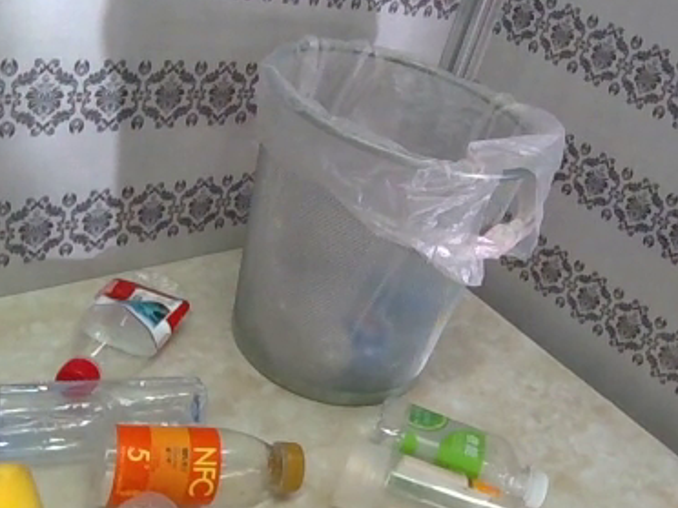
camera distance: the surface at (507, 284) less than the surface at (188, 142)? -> No.
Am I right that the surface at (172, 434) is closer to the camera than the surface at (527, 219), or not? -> Yes.
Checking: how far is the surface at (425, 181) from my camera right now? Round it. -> 21 inches.
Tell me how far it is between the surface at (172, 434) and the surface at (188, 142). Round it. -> 13 inches.
